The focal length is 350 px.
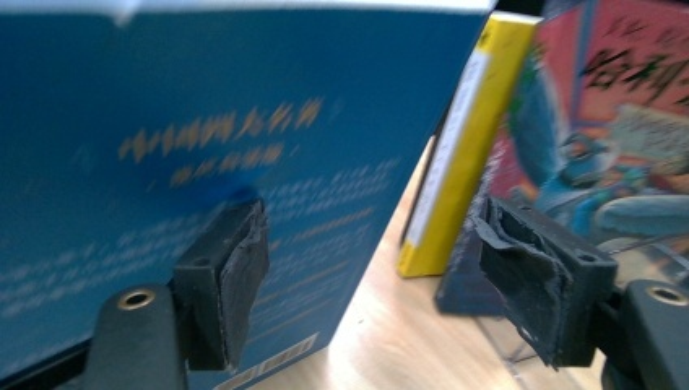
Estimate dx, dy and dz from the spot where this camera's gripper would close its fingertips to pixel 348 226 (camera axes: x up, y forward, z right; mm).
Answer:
(-7, 61, -6)

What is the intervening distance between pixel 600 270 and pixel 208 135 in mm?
96

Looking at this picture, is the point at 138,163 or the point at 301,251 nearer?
the point at 138,163

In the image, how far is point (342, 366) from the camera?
253 millimetres

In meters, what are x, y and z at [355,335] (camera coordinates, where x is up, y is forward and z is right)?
(-0.109, 0.274, 0.009)

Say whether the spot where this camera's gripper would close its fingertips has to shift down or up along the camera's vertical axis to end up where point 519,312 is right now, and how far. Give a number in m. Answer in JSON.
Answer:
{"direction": "down", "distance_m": 0.020}

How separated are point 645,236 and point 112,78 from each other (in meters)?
0.35

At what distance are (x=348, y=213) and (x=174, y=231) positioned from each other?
3.11 inches

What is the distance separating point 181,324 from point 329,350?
21.9 cm

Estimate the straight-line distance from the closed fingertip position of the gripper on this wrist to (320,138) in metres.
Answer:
0.03

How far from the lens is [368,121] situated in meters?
0.13

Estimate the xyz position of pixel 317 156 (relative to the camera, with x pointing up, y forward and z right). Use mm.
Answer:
(14, 128, -9)

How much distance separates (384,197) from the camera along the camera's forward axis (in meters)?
0.18

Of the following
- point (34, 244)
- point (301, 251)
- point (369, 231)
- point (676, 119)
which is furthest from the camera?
point (676, 119)

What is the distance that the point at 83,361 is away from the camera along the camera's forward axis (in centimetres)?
6.0

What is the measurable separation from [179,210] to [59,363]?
0.175ft

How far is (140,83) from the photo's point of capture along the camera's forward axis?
7.8cm

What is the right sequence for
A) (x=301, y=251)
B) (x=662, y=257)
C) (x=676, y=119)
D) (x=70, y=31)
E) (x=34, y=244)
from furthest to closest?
(x=662, y=257), (x=676, y=119), (x=301, y=251), (x=34, y=244), (x=70, y=31)

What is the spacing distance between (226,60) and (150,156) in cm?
3.1

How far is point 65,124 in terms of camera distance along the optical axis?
0.07m

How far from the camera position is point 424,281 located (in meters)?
0.33

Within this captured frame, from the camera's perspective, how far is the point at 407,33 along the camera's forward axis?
11.5cm

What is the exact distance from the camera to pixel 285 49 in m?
0.09

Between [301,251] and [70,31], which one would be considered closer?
[70,31]

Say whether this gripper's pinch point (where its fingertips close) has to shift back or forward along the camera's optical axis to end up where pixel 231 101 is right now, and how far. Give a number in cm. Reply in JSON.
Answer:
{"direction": "back", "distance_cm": 1.9}

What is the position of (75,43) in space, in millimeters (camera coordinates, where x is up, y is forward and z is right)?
(29, 67, -51)

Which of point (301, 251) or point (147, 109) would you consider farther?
point (301, 251)
